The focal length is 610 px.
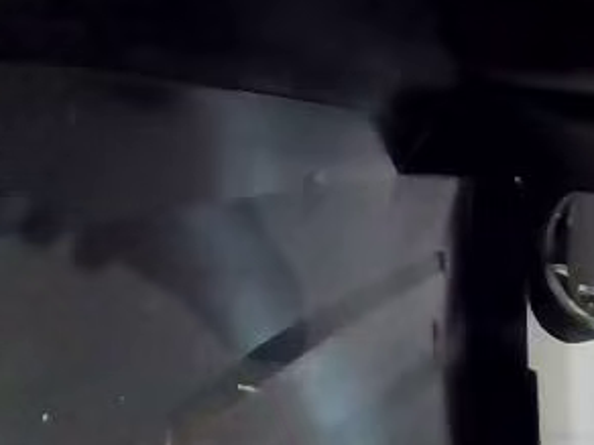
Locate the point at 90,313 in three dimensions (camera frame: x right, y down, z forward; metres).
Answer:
(-0.032, 0.014, 0.092)

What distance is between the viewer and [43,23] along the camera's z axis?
0.235 ft

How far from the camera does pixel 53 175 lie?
0.276 ft

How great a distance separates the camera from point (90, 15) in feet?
0.243

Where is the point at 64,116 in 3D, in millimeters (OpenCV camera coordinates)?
(-33, -15, 82)

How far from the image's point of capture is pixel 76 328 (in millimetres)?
89

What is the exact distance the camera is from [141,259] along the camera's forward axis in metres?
0.101

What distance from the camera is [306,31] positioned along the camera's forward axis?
91 millimetres

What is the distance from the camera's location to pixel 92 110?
0.088 meters

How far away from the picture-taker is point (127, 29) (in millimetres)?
78

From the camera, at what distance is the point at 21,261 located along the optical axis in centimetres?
8.0
